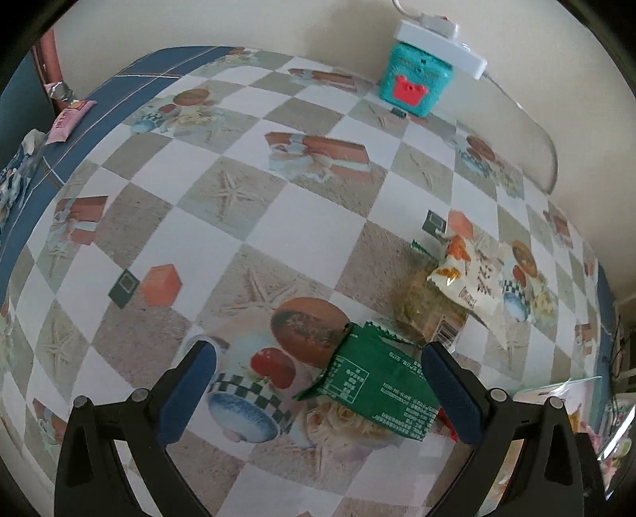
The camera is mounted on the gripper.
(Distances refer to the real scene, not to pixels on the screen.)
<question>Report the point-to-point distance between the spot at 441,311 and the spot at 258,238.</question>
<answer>12.6 centimetres</answer>
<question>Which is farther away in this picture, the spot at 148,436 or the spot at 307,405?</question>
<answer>the spot at 307,405</answer>
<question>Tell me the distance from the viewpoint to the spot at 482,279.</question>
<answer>12.6 centimetres</answer>
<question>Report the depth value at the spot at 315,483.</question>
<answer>10.7 centimetres</answer>
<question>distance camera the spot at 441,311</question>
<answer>13.7 centimetres</answer>
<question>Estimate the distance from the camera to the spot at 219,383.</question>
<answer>12.2 centimetres</answer>
